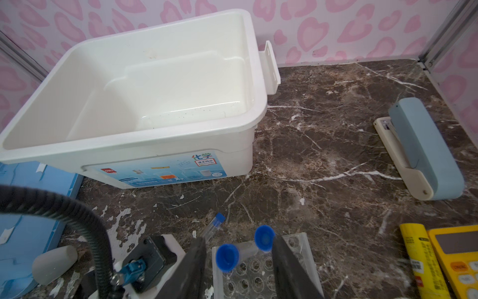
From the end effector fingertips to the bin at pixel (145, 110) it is 41.5 centimetres.
